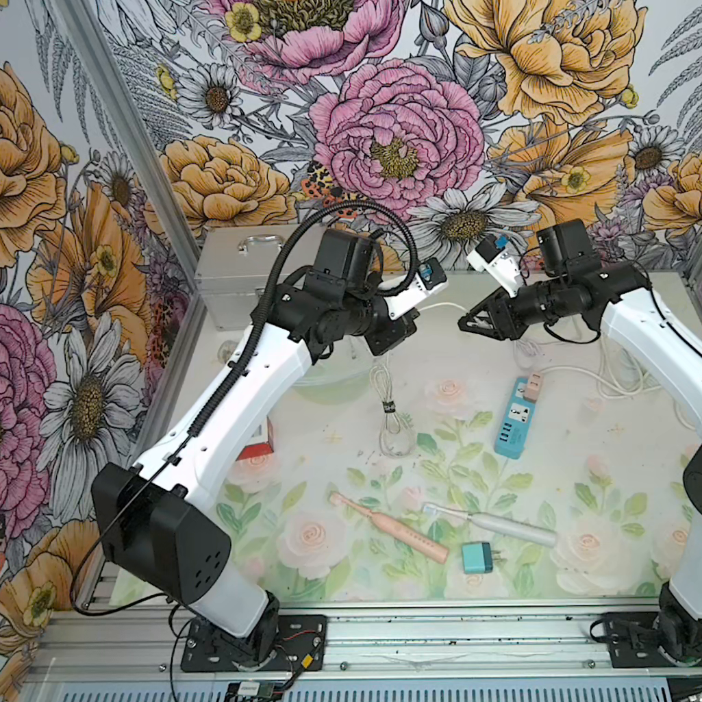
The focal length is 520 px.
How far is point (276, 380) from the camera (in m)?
0.511
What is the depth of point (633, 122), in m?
0.983
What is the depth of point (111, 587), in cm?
81.4
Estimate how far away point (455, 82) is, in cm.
93.0
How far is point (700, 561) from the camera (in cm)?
59.9
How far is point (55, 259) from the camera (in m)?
0.789
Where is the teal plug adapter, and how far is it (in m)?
(477, 557), 0.813 m
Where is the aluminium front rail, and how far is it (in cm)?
(404, 645), 77.0 cm
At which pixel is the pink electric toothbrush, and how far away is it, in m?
(426, 544), 0.826 m
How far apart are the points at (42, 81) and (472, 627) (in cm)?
103.4
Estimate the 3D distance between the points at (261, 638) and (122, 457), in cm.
49.5
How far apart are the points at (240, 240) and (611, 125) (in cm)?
76.9
